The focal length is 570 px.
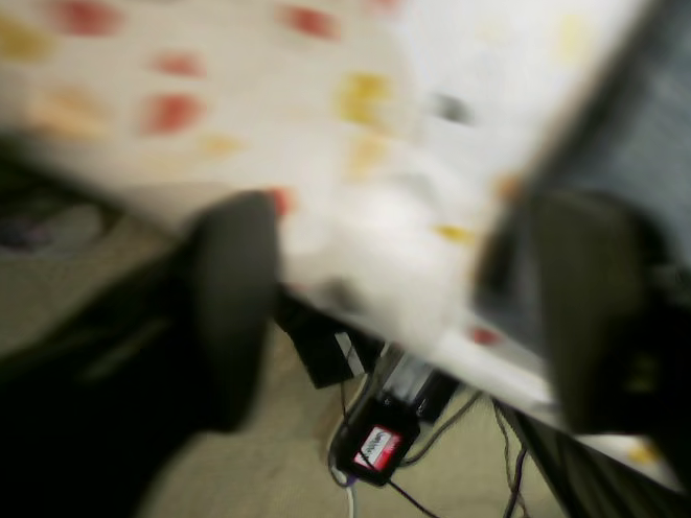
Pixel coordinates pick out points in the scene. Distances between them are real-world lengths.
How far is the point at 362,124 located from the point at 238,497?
3.719 feet

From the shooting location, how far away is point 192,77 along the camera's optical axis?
0.13 meters

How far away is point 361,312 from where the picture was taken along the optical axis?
0.462ft

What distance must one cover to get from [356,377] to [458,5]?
93.8cm

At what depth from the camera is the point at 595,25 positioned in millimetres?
137

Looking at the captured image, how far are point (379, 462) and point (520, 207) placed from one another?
0.93 meters

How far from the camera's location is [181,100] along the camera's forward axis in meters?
0.13

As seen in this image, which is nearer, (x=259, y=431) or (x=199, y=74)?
(x=199, y=74)

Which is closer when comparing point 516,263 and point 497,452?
point 516,263

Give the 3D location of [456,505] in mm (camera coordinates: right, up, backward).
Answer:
(231, -511, -1147)

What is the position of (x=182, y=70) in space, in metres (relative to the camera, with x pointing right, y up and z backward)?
(-0.035, 0.042, -0.131)

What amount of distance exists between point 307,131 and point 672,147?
0.325 feet

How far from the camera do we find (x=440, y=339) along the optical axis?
14.7cm

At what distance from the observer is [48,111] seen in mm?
125

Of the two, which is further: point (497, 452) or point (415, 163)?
point (497, 452)

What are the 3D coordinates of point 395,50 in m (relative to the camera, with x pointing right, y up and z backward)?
(0.013, 0.050, -0.136)

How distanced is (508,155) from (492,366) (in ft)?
0.19

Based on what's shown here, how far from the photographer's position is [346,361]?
0.99 m

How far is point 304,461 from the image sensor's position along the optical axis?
3.654ft

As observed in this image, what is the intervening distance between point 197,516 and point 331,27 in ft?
3.90

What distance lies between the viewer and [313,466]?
1.12m

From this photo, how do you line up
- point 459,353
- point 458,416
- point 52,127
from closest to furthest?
1. point 52,127
2. point 459,353
3. point 458,416

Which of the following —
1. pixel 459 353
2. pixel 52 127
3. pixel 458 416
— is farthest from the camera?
pixel 458 416
